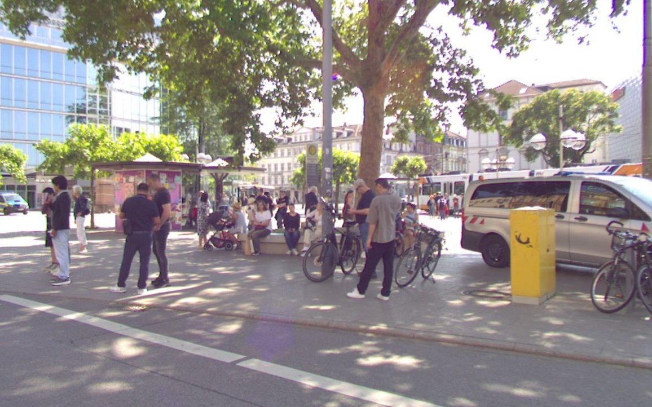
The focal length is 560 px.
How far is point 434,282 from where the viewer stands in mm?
10018

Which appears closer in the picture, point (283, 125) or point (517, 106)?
point (517, 106)

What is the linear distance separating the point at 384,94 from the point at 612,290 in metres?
8.54

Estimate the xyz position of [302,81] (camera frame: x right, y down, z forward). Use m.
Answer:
(-0.78, -3.81, 17.97)

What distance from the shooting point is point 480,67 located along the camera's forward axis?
49.3 feet

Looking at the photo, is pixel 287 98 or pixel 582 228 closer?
pixel 582 228

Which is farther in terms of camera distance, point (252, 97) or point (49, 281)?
point (252, 97)

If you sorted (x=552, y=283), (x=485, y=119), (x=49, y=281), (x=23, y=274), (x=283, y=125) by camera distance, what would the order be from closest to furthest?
(x=552, y=283)
(x=49, y=281)
(x=23, y=274)
(x=485, y=119)
(x=283, y=125)

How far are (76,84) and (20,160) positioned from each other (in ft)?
131

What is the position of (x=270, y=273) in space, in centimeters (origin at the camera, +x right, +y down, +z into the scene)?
(-108, 130, 1078)

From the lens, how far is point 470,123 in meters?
14.2

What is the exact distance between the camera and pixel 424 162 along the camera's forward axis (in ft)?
218

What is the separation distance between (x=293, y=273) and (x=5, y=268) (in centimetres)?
605

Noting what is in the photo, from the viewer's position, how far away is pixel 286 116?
17.1 metres

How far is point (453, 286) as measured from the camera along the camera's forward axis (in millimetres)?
9529

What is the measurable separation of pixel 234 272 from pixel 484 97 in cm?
827

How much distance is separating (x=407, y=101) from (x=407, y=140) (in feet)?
5.86

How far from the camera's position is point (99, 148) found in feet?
83.9

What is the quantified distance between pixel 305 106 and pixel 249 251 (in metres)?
5.03

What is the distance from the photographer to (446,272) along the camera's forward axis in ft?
36.4

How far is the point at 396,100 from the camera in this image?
18.2 meters

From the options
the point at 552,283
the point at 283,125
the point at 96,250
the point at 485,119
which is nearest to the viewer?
the point at 552,283

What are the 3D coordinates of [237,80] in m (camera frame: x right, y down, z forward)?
(-2.20, -2.94, 13.70)
